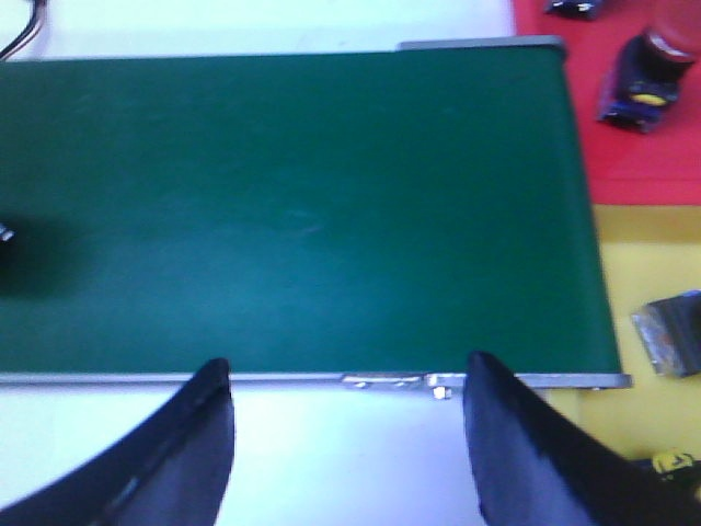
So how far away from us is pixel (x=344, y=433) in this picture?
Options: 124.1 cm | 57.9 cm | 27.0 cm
27.0 cm
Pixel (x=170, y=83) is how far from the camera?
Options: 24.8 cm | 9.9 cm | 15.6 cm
24.8 cm
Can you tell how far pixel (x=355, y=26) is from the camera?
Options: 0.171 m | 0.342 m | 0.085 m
0.342 m
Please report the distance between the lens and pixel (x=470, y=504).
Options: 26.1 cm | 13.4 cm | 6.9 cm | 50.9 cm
26.1 cm
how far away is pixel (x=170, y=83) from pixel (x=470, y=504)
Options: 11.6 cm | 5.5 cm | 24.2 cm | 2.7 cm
24.2 cm
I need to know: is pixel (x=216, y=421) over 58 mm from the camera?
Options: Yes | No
Yes
